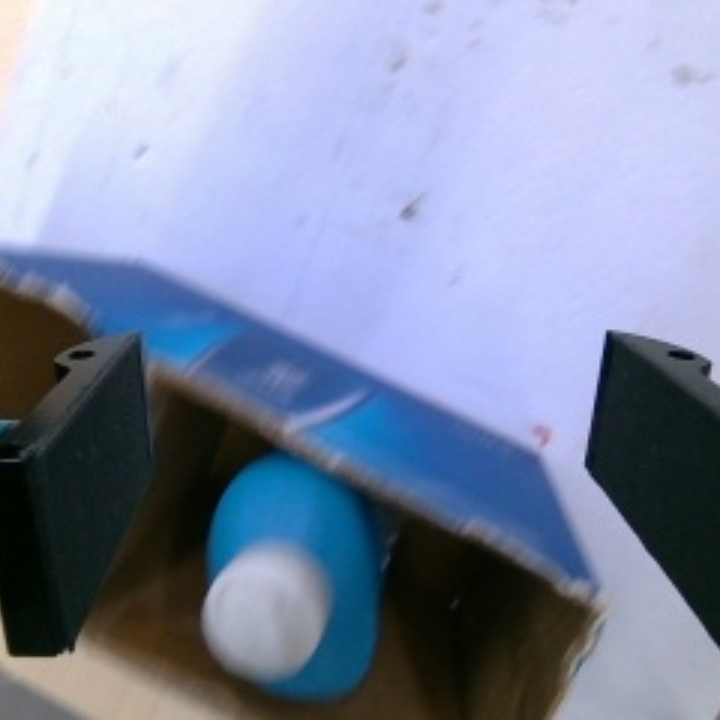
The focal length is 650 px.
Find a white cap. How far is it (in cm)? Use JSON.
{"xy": [298, 586], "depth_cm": 17.5}
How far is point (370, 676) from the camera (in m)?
0.267
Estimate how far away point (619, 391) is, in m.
0.101
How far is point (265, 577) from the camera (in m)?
0.175
